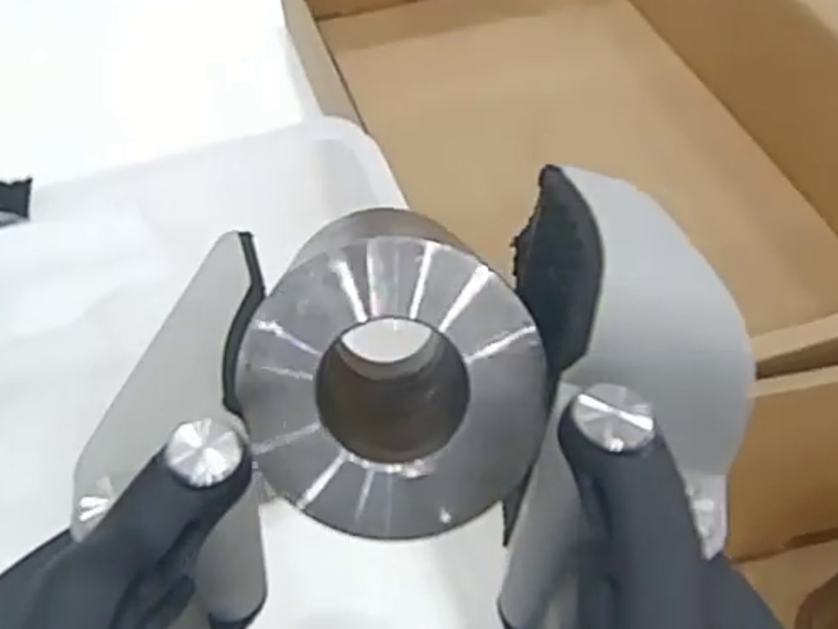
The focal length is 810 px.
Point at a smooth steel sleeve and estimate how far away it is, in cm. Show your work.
Position in the image: (374, 448)
Opposite edges: (300, 508), (487, 267)
Apparent size = √((487 − 300)² + (508 − 267)²) = 305 px
True size ≈ 3.9 cm
Distance from the camera = focal length × true size / apparent size = 810 × 3.9 / 305 = 10.4 cm
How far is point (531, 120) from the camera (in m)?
0.412
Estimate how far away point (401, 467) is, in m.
0.104
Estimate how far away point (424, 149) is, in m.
0.402
